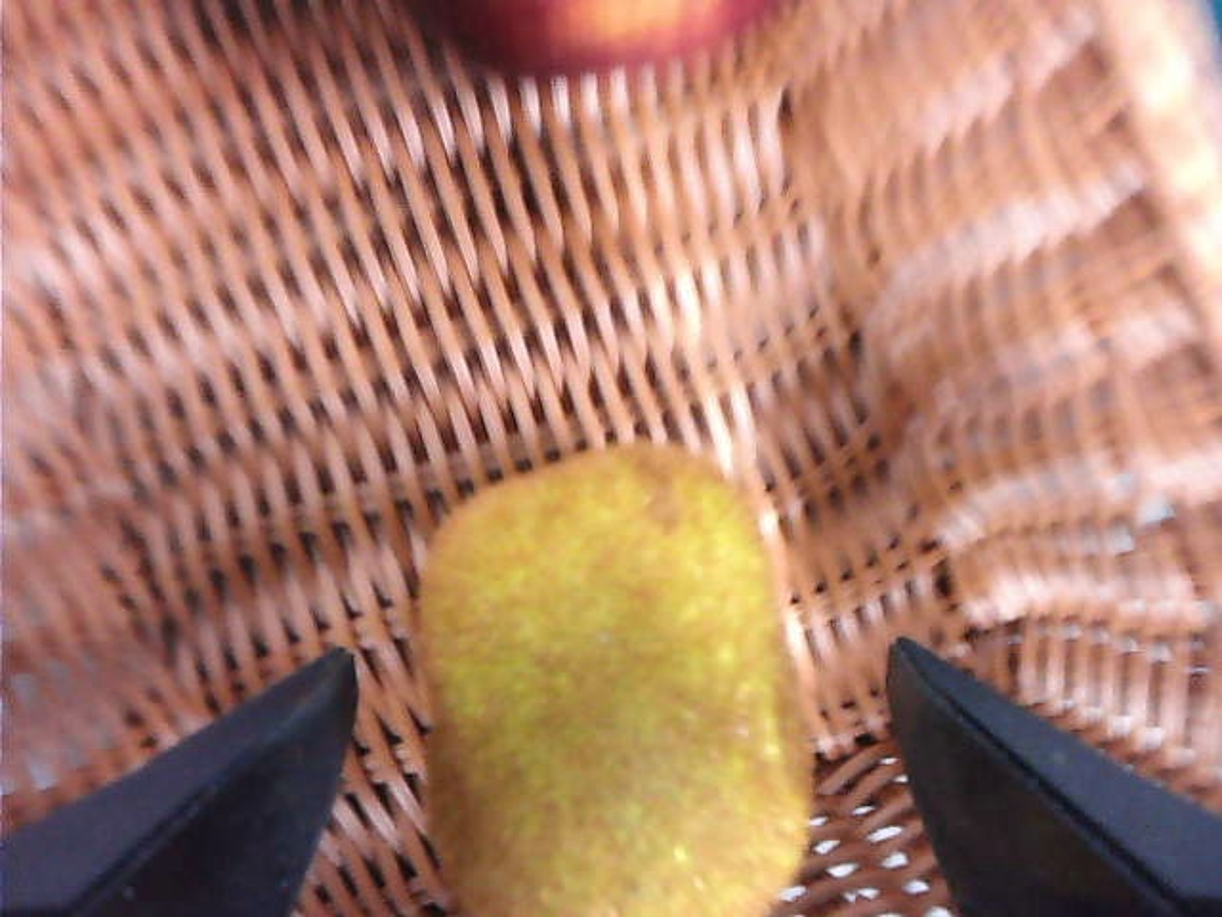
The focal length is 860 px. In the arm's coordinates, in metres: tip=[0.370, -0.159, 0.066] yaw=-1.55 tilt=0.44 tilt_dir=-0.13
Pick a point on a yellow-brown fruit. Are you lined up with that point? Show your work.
Yellow-brown fruit: pixel (611, 688)
Where the gripper would land: (632, 668)
Gap right in the picture ≈ -0.003 m
Gap up in the picture ≈ 0.000 m
Picture right, in the arm's axes = (cos(yaw), sin(yaw)) = (cos(-1.55), sin(-1.55)) = (0.021, -1.000)
Picture up, in the arm's axes = (-sin(yaw), cos(yaw)) = (1.000, 0.021)
Move = gap right × picture right + gap up × picture up = -0.003 × (0.021, -1.000) + 0.000 × (1.000, 0.021) = (0.000, 0.003) m
Goal = tip + move = (0.370, -0.159) + (0.000, 0.003) = (0.370, -0.156) m
Distance to move = √(0.000² + 0.003²) = 0.003 m
Lined up (within 0.02 m)? 0.003 < 0.02, so yes
